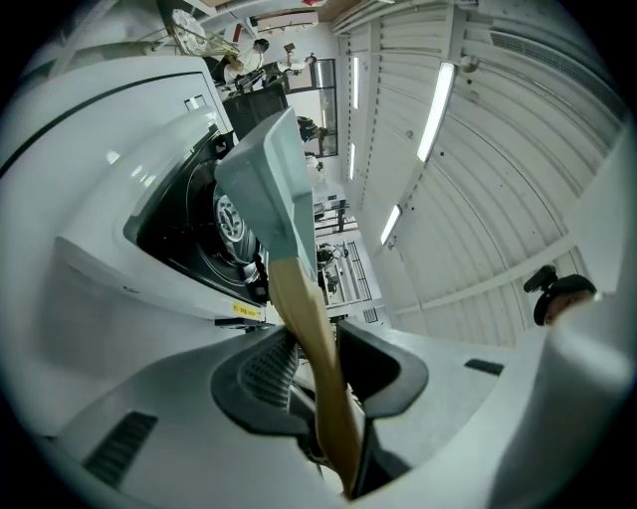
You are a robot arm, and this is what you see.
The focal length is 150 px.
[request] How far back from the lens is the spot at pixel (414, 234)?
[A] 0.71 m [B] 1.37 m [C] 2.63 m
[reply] C
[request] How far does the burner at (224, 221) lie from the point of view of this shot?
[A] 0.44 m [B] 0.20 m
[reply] B
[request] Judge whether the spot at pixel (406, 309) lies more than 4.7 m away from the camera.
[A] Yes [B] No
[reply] B
